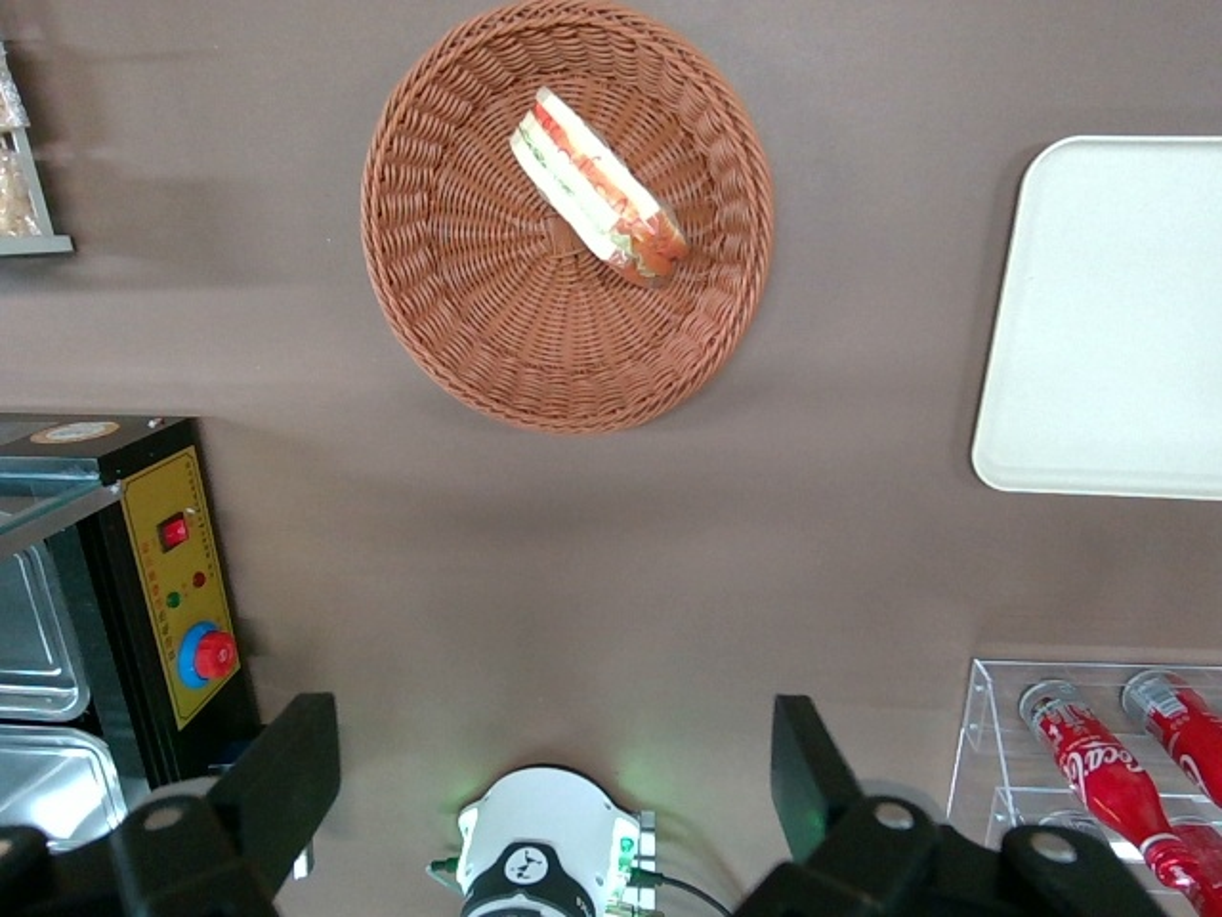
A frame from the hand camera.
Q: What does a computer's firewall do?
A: A firewall monitors network traffic and blocks connections that its rules do not allow.
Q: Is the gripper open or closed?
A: The gripper is open, with its two black fingers wide apart.
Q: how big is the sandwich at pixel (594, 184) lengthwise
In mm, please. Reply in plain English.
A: Taking its longest dimension, the sandwich at pixel (594, 184) measures about 141 mm.
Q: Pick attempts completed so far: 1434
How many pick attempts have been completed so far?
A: 1434 pick attempts
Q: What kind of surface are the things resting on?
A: They are on a plain, flat, greyish-brown surface.
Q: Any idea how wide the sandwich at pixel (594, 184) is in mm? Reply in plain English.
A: The true width of the sandwich at pixel (594, 184) is 49 mm.
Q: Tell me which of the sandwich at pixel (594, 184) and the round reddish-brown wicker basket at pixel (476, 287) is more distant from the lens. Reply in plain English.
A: Out of the sandwich at pixel (594, 184) and the round reddish-brown wicker basket at pixel (476, 287), the one further from the camera is the round reddish-brown wicker basket.
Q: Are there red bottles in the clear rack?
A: Yes, there are.
